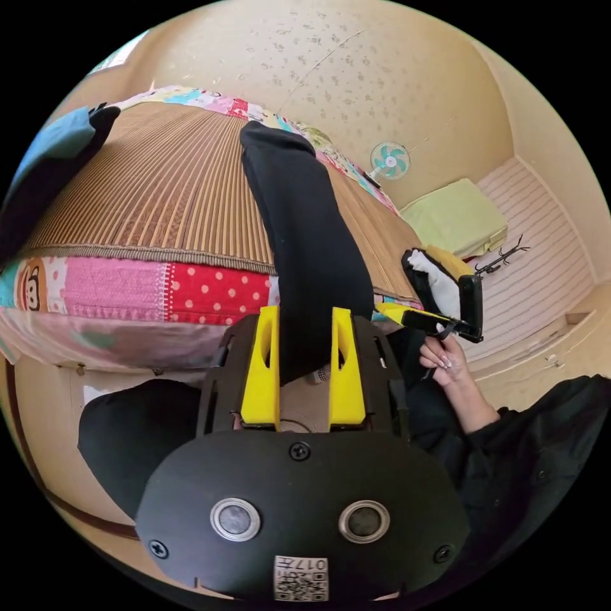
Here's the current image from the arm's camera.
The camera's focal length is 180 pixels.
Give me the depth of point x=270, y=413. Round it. 0.06 meters from the camera.
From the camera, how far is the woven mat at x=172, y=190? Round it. Roughly 0.15 meters.
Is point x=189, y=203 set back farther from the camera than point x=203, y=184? no
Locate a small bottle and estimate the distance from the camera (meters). I can't see the small bottle here.
